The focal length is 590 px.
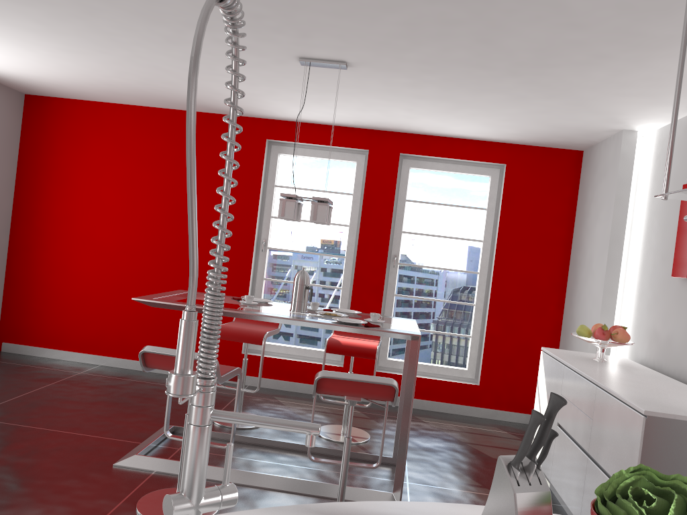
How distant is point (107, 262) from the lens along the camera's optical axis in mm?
5913

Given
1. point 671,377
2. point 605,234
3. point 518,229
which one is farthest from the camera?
point 518,229

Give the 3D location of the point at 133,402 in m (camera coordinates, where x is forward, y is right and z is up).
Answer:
(4.82, -1.70, -1.17)

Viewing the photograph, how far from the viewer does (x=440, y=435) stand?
4.89 m

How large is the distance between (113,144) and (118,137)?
0.29 ft

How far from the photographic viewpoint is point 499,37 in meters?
3.05

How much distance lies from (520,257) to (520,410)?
1439mm

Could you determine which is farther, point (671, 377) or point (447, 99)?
point (447, 99)

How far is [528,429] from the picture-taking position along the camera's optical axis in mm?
1132

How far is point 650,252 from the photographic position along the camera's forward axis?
14.2 ft

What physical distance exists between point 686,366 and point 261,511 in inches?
131

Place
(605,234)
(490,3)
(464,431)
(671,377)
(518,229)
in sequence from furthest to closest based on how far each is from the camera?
(518,229) > (464,431) > (605,234) > (671,377) > (490,3)

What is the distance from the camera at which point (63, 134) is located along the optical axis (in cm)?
594

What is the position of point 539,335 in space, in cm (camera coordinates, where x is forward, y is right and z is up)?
(558, 183, -73)

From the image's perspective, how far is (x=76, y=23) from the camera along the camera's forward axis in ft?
11.8

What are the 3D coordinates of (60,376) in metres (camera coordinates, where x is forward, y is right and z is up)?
(5.32, -2.53, -1.06)

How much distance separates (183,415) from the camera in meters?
4.62

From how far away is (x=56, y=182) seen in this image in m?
5.95

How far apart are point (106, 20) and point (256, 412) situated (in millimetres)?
3108

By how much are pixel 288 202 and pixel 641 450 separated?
229 cm

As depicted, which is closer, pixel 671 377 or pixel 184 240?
pixel 671 377

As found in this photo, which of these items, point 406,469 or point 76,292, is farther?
point 76,292

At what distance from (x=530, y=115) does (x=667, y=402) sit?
2.43m
